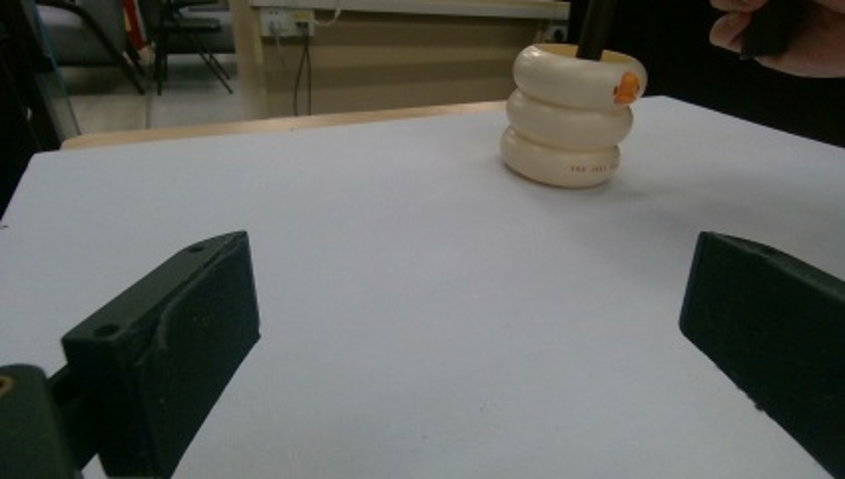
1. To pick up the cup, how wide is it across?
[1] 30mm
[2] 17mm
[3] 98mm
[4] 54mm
3
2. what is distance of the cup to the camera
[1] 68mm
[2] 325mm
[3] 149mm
2
